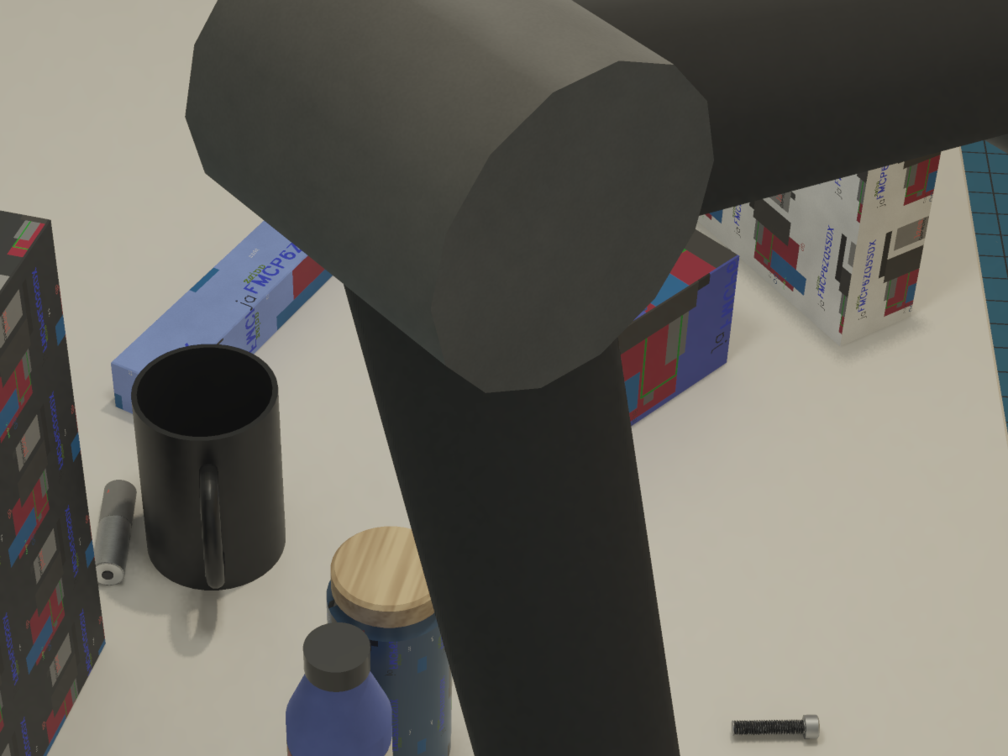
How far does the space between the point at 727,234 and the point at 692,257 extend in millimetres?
146

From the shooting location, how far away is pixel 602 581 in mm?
648

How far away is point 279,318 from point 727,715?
39.6 cm

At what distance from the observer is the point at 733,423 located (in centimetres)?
136.4

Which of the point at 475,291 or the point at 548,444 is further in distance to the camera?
the point at 548,444

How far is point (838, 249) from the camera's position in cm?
138.4

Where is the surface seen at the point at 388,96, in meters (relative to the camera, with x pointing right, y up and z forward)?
(-0.026, 0.062, 0.509)

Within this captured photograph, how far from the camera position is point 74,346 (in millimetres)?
1401

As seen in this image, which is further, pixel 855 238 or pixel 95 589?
pixel 855 238

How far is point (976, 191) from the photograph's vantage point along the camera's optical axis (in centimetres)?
257.1

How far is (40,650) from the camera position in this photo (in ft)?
3.686

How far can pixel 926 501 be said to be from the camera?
1318 millimetres

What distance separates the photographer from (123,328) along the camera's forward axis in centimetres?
141.4

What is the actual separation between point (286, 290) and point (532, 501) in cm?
81.5

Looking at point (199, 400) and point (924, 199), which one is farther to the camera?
point (924, 199)

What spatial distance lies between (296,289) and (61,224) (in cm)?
18.0

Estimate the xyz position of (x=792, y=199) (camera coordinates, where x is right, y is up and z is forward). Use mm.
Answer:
(177, 109, 1408)
